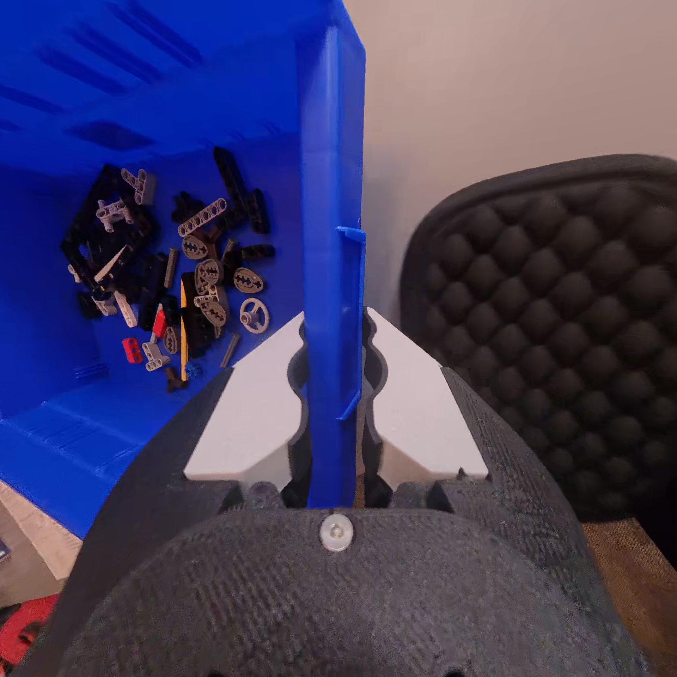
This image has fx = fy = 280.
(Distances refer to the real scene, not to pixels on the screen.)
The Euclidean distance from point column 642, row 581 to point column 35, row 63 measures 168.8 cm.
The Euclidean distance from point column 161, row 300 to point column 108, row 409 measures 10.9 cm.
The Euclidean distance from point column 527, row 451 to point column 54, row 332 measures 34.5 cm.
